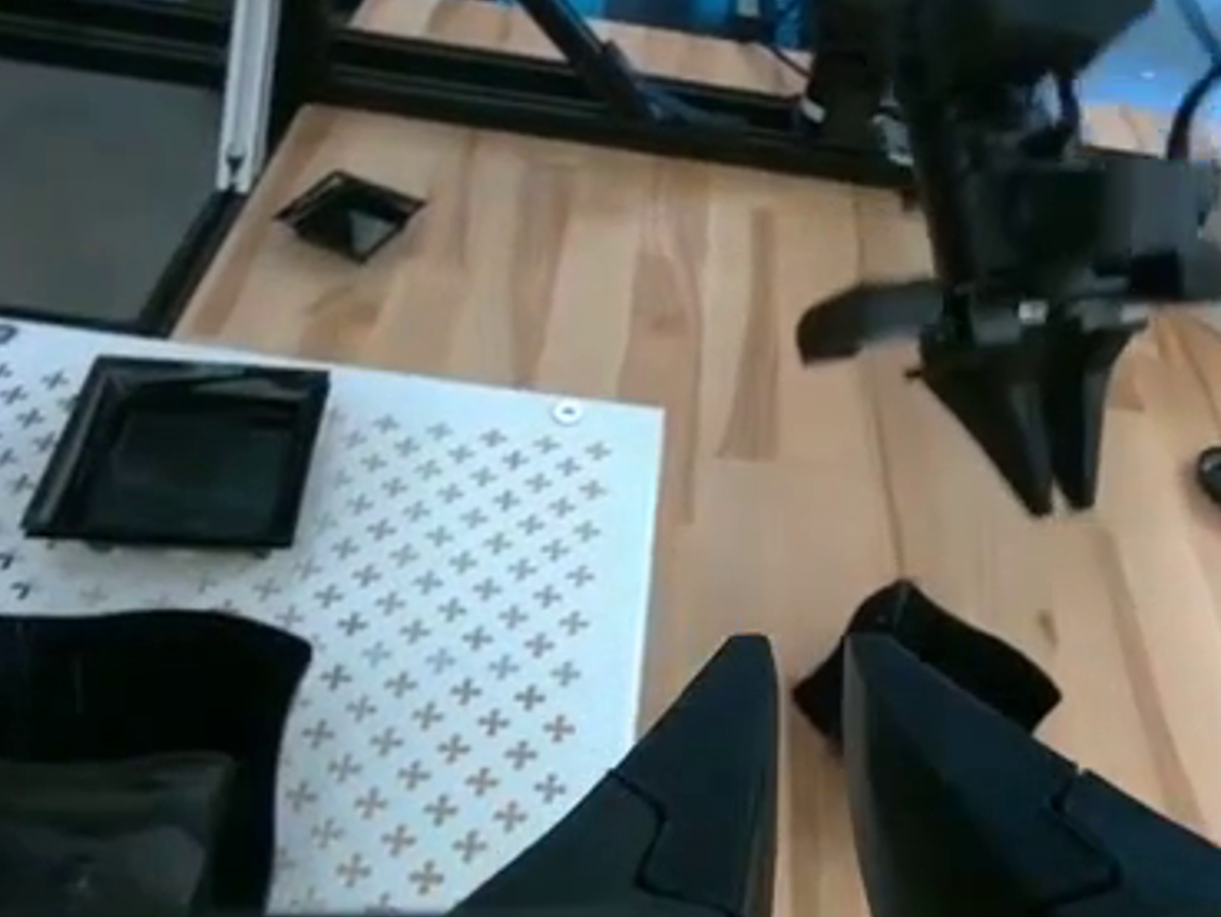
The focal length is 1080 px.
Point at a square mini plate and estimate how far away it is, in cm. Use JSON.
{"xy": [186, 445], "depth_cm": 28.9}
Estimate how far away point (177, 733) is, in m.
0.240
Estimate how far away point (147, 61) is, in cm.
71.5
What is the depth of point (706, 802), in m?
0.070
